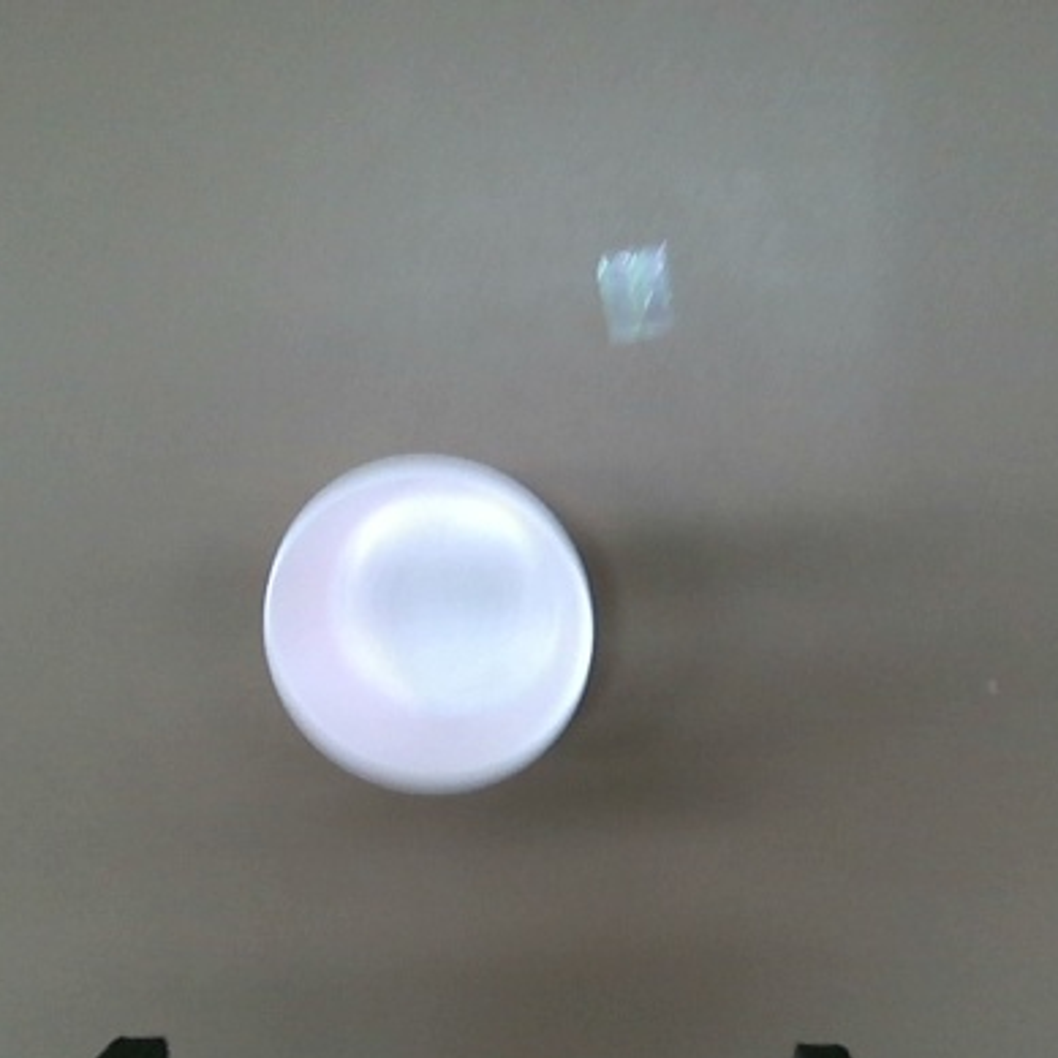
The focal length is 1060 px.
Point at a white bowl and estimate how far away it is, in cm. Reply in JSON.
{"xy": [425, 591], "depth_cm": 41.5}
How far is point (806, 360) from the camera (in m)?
0.38
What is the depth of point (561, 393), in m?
0.39
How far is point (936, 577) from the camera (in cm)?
40.2
